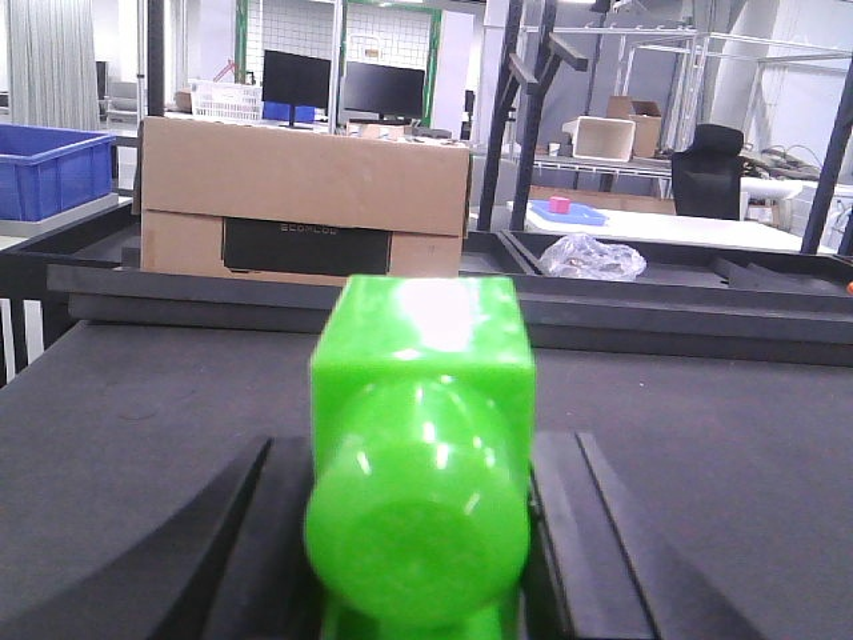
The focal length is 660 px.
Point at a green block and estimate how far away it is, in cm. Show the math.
Position in the image: (420, 400)
Endpoints: (313, 456), (530, 459)
Span in pixels = sqrt((530 - 313)^2 + (459 - 456)^2) = 217 px
Real span ≈ 3.0 cm
Depth = focal length * real span / span in pixels = 660 * 3.0 / 217 = 9.1 cm
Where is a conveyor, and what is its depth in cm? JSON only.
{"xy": [720, 440], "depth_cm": 78.2}
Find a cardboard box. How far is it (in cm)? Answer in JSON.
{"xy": [304, 200], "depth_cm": 93.4}
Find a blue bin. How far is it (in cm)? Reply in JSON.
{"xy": [51, 167], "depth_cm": 146.3}
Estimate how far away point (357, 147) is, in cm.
92.6
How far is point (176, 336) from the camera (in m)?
0.92
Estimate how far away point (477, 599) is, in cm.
8.6
